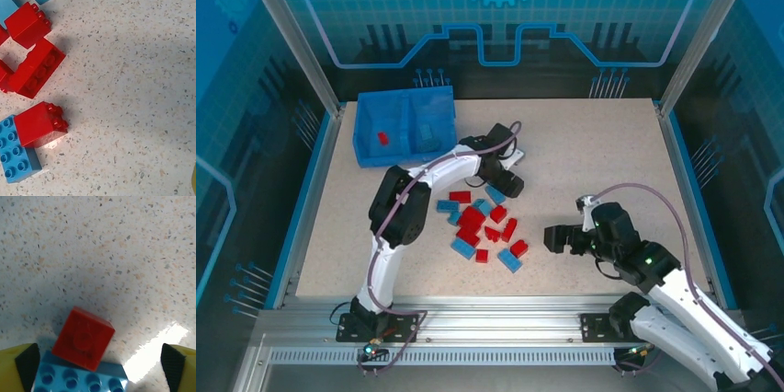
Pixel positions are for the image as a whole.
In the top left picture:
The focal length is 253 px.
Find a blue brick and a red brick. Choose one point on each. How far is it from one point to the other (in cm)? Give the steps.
Blue brick: at (14, 149), depth ≈ 25.5 cm
Red brick: at (40, 124), depth ≈ 24.1 cm
Gap in the image plane ≈ 4.0 cm
Depth gap = 25.5 - 24.1 = 1.4 cm
Distance = sqrt(gap in the image plane^2 + depth gap^2) = sqrt(4.0^2 + 1.4^2) = 4.2 cm
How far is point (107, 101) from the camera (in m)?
0.251
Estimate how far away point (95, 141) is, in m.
0.245
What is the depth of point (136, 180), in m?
0.220
